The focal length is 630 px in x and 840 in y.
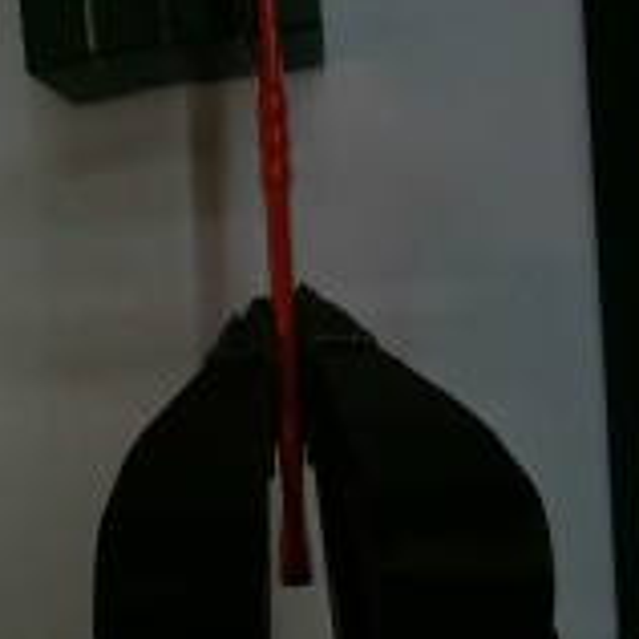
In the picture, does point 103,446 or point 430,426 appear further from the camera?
point 103,446

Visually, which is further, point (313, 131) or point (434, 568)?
point (313, 131)

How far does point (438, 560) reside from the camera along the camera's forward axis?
74 mm

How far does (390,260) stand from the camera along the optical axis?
20.9 cm

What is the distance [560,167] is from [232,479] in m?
0.161

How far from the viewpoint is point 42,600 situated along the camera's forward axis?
0.215 meters

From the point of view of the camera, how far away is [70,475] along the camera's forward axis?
0.700 ft

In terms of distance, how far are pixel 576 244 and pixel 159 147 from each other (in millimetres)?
137

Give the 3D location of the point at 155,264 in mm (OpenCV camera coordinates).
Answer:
(-56, -14, 210)

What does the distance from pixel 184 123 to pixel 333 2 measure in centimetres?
5.8

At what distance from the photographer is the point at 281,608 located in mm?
214

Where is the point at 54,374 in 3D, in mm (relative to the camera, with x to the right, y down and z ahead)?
(-92, 14, 212)

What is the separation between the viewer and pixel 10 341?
0.695ft

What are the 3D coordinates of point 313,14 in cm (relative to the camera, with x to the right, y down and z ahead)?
(-0.2, -6.2, 16.9)

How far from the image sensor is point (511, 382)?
0.209 m

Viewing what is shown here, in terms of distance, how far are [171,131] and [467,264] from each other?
0.336 ft

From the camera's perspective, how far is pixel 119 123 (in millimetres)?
208

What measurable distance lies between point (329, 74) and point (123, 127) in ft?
0.233

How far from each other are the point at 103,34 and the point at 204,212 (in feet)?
0.185

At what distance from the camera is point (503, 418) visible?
0.210 m

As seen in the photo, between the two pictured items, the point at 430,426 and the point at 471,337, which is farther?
the point at 471,337
